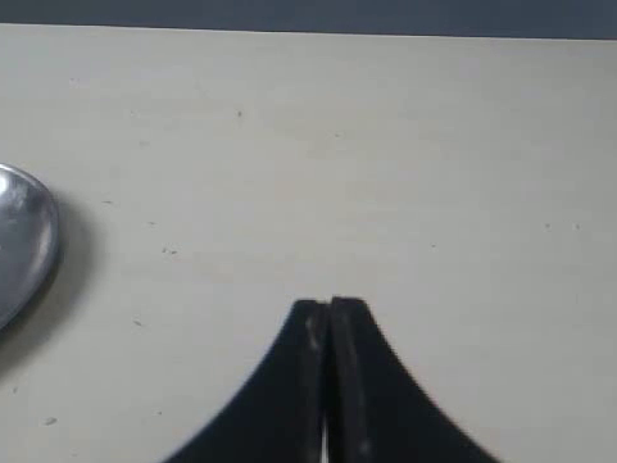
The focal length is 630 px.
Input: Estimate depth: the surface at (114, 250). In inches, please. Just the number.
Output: 15.7
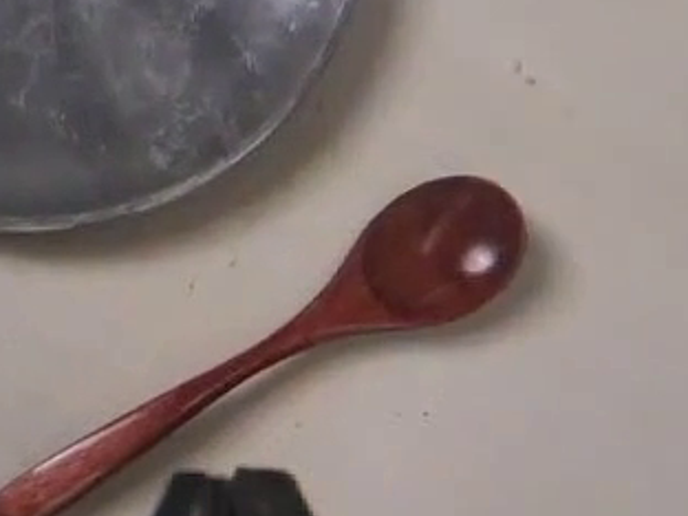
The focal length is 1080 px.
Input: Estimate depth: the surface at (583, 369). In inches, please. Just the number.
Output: 13.3
